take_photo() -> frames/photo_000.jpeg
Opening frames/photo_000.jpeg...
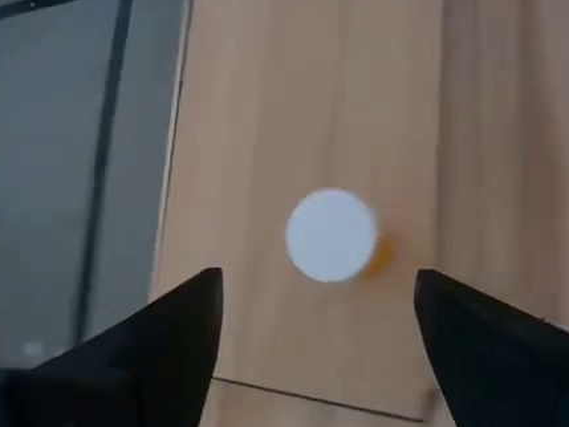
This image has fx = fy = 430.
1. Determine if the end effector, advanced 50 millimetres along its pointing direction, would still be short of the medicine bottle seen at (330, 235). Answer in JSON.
{"result": true}
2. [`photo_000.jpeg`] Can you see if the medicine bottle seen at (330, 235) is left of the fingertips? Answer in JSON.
{"result": false}
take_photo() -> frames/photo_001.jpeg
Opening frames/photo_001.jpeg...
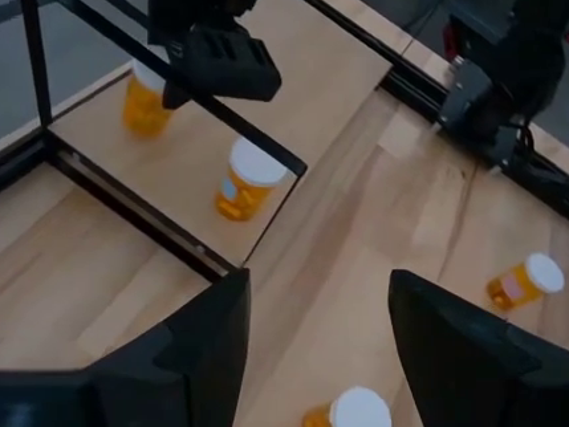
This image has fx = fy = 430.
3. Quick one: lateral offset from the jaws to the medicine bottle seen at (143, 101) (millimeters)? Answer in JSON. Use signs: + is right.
{"right_mm": -127}
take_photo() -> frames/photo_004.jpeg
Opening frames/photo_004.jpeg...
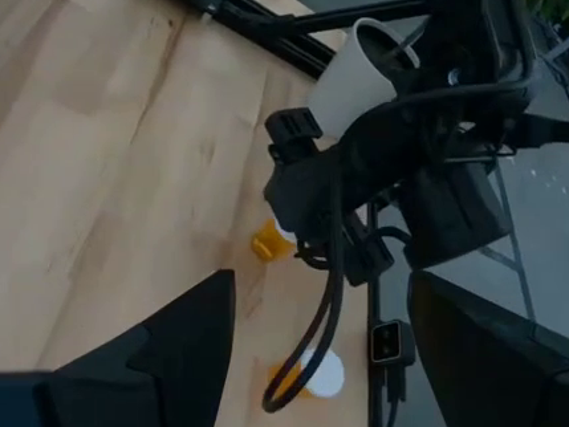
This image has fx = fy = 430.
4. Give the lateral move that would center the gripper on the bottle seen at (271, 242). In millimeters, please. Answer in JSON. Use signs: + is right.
{"right_mm": -30}
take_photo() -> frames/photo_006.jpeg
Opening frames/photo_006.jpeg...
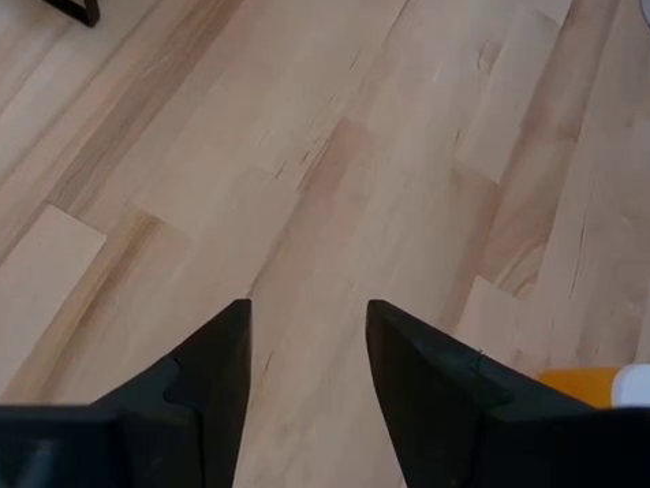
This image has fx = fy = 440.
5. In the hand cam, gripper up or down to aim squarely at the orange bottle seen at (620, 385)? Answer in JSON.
{"result": "down"}
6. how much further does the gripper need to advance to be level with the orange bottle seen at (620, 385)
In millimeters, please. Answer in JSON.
{"result_mm": 111}
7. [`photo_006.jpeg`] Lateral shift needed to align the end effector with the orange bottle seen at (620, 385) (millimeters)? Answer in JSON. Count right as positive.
{"right_mm": 187}
